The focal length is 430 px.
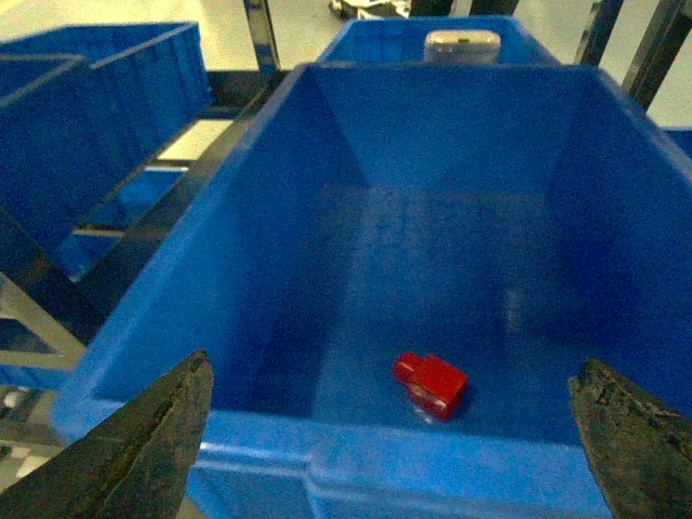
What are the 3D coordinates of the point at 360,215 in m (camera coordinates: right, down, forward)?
(0.007, -0.070, 0.580)

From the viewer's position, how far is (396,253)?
0.525 meters

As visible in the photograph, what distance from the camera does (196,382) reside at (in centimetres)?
8.8

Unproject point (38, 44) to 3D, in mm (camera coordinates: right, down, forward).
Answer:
(-638, -451, 873)

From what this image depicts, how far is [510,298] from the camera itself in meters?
0.464

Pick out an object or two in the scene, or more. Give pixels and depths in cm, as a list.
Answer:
- red block [429, 384]: 34.6 cm

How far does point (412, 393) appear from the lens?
36.4cm

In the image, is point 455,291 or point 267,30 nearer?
point 455,291

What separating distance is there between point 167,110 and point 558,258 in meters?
0.715

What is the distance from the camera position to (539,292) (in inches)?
18.52

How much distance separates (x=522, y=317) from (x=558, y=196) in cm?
19.8

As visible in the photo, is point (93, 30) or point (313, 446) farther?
point (93, 30)

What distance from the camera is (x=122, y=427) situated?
0.072m

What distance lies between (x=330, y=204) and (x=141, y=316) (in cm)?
39.8

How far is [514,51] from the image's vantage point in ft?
2.404

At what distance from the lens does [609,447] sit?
3.37 inches

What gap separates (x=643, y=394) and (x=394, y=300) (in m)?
0.384
